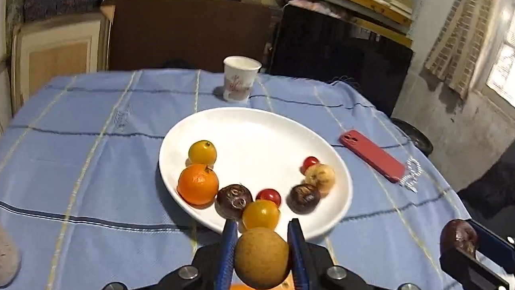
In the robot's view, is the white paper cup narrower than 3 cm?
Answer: No.
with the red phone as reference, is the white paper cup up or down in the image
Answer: Up.
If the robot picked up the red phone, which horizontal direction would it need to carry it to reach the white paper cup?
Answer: Left.
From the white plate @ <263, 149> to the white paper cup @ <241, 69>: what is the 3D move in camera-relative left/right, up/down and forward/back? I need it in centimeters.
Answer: Left by 4.1 cm, up by 15.4 cm, forward by 5.1 cm.
